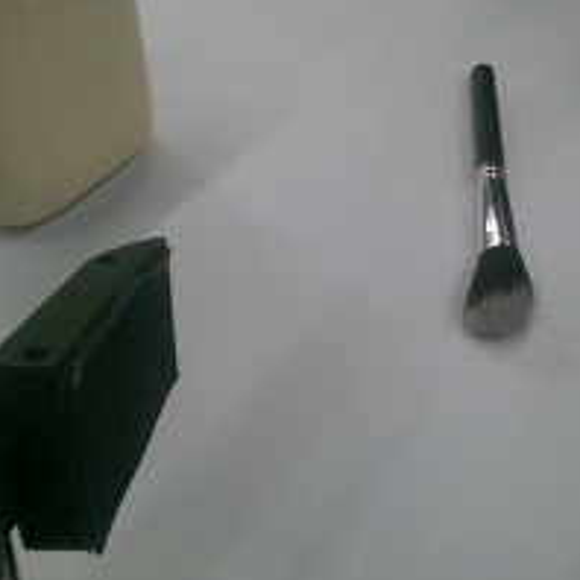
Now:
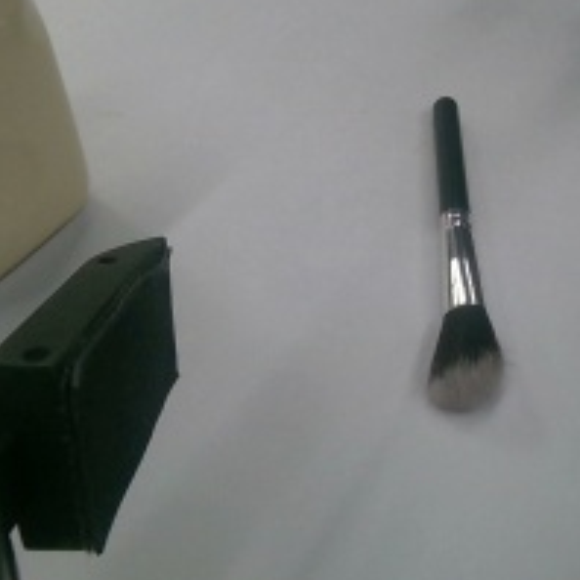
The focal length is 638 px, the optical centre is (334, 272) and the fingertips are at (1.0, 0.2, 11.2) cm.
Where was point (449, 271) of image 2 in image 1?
[484, 216]
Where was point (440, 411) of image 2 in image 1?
[474, 338]
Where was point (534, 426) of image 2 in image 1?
[561, 356]
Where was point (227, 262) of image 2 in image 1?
[278, 201]
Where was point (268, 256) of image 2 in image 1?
[316, 198]
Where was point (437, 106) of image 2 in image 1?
[475, 72]
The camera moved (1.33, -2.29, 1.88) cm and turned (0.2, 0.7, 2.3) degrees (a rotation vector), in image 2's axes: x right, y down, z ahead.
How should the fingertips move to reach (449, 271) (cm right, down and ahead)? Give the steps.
In image 1: (484, 216)
Lens distortion: small
Corrected for the turn = (484, 216) rotated by (-0.2, -0.7, -2.3) degrees = (473, 213)
Parallax in y = 213 - 271 = -58 px
Pixels from centre = 213 - 272 = -59 px
Depth = (focal length × move down - pixels from centre × move ahead) / parallax = (638 × (-2.29) - (-59) × 1.88) / (-58) = (-1461.02 - (-110.92)) / (-58) = -1350.1 / (-58) = 23.3 cm
Right of the camera = (x - centre x) × depth / focal length = (449 - 334) × 23.3 / 638 = 4.2 cm
Down from the camera = (y - centre y) × depth / focal length = (271 - 272) × 23.3 / 638 = 0.0 cm
From the fingertips = (right, down, depth) - fingertips = (4.2, 0.0, 23.3) - (1.0, 0.2, 11.2) = (3.2, -0.2, 12.1) cm
Is that point where the fingertips would close? no
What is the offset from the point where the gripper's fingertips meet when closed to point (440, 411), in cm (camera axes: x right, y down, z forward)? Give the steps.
In image 1: (474, 338)
Lens distortion: small
Corrected for the turn = (474, 338) rotated by (-0.2, -0.7, -2.3) degrees = (468, 335)
Parallax in y = 335 - 411 = -76 px
Pixels from centre = 335 - 272 = 63 px
Depth = (focal length × move down - pixels from centre × move ahead) / parallax = (638 × (-2.29) - 63 × 1.88) / (-76) = (-1461.02 - 118.44) / (-76) = -1579.46 / (-76) = 20.8 cm
Right of the camera = (x - centre x) × depth / focal length = (440 - 334) × 20.8 / 638 = 3.5 cm
Down from the camera = (y - centre y) × depth / focal length = (411 - 272) × 20.8 / 638 = 4.5 cm
From the fingertips = (right, down, depth) - fingertips = (3.5, 4.5, 20.8) - (1.0, 0.2, 11.2) = (2.5, 4.3, 9.6) cm
Is that point where the fingertips would close? no
